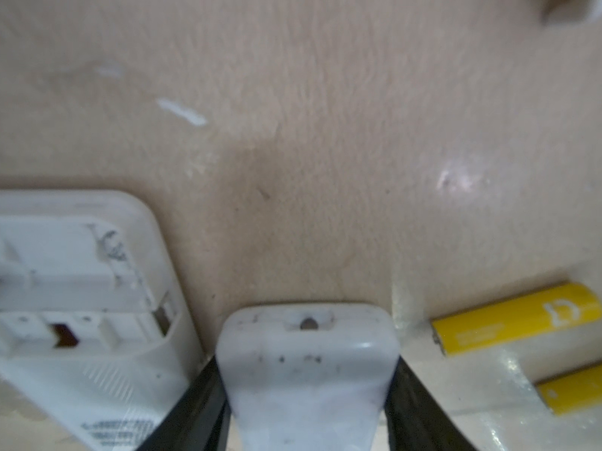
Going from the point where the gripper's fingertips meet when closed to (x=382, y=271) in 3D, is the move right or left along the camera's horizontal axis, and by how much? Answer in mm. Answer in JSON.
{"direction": "right", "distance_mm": 23}

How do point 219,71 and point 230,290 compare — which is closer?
point 219,71

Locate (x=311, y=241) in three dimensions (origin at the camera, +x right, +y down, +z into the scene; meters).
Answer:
(0.003, 0.004, 0.069)

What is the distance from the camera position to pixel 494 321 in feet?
0.25

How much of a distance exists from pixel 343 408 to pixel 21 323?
0.303 ft

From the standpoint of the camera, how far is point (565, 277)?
0.244 ft

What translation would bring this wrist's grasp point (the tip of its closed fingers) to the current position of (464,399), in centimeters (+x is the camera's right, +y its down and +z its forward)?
(7.2, 2.5, 1.8)

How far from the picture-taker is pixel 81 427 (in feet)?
0.30

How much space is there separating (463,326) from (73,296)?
112mm

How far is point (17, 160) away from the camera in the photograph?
0.191 feet

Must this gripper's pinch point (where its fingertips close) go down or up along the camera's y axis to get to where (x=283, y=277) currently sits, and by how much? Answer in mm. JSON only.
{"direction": "up", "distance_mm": 34}

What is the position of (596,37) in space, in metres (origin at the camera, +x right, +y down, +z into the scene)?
(0.053, -0.032, 0.043)

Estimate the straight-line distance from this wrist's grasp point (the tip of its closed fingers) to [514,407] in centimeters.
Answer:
10.5

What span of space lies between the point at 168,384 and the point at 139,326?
0.072 feet

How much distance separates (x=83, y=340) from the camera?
0.233 feet

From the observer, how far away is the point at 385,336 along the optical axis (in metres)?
0.07

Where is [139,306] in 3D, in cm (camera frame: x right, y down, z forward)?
(-4.2, 2.0, 6.7)

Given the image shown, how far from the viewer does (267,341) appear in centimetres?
6.9

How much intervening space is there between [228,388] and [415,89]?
8.8 centimetres

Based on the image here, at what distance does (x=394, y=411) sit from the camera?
0.278ft

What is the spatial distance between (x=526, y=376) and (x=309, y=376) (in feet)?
0.32

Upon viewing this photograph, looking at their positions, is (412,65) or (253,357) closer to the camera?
(412,65)

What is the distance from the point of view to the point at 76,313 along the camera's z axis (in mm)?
67

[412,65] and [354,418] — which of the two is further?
[354,418]

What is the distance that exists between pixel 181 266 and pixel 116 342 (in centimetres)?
2.5
